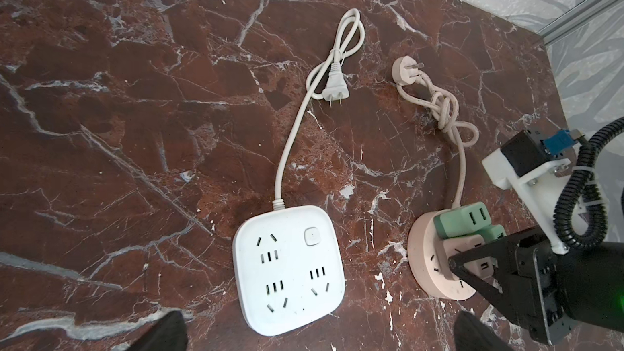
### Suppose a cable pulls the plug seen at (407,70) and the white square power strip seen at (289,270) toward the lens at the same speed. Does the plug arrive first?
no

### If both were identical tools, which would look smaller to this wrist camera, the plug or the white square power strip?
the plug

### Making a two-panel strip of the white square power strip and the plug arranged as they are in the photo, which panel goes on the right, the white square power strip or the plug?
the plug

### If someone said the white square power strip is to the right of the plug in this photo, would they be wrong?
yes

